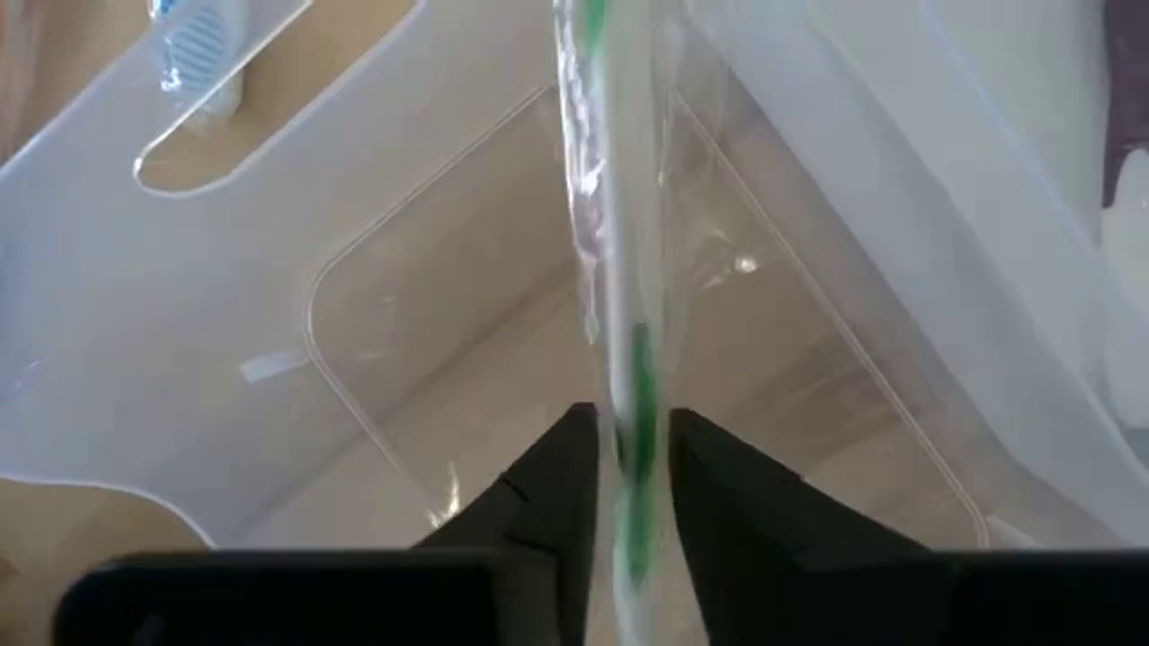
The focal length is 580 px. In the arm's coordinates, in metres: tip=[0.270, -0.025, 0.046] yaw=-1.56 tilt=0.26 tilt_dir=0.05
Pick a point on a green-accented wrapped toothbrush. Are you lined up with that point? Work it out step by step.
Green-accented wrapped toothbrush: at (607, 234)
Where the gripper would land: (633, 429)
Offset right in the image ≈ -0.004 m
Offset up in the image ≈ 0.039 m
Image right, in the arm's axes = (cos(yaw), sin(yaw)) = (cos(-1.56), sin(-1.56)) = (0.011, -1.000)
Image up, in the arm's axes = (-sin(yaw), cos(yaw)) = (1.000, 0.011)
Move = offset right · image right + offset up · image up = -0.004 · (0.011, -1.000) + 0.039 · (1.000, 0.011) = (0.039, 0.004) m
Target = tip + move = (0.270, -0.025) + (0.039, 0.004) = (0.309, -0.021) m
Distance to move = √(0.039² + 0.004²) = 0.039 m
Lined up (within 0.02 m)? 0.039 ≥ 0.02, so no
